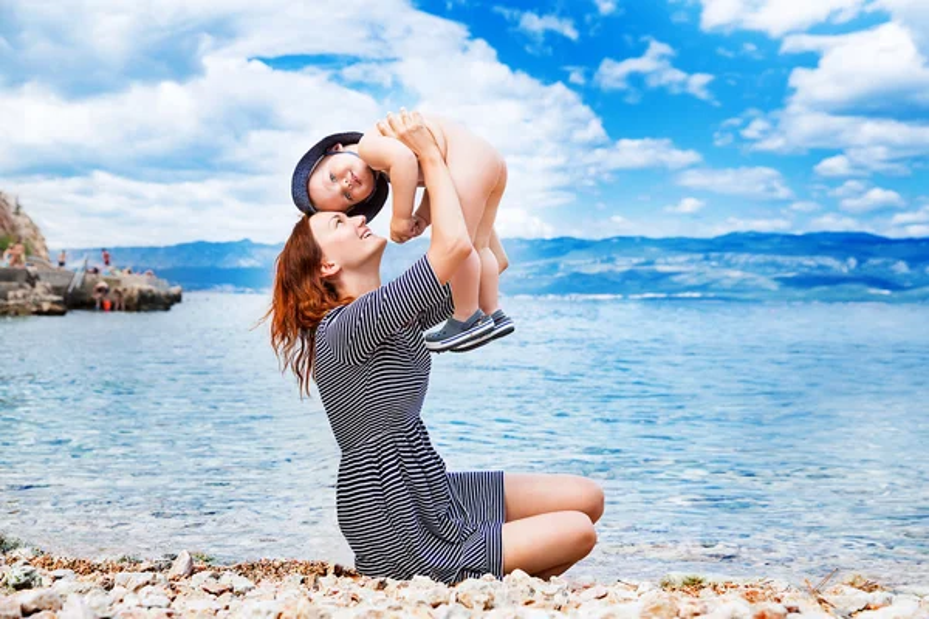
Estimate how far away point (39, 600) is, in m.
2.467
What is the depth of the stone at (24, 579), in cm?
302.1
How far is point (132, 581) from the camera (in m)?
3.027
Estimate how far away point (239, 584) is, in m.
3.062
